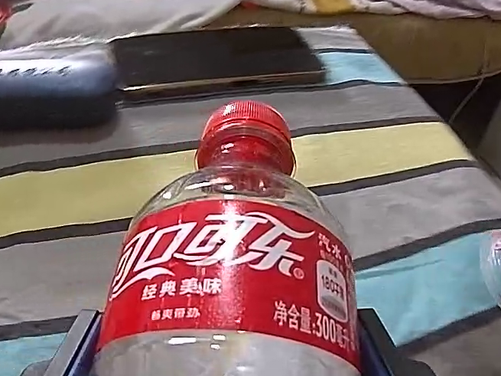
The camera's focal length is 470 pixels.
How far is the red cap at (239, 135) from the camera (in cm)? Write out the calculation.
Real size ≈ 2.8 cm
Edges: (203, 133), (290, 139)
Size in the image = √((290 − 203)² + (139 − 133)²) = 87 px
Distance from the camera = focal length × real size / size in the image = 470 × 2.8 / 87 = 15.1 cm
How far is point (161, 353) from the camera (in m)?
0.09
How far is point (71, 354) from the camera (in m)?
0.09
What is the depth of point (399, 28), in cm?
82.3
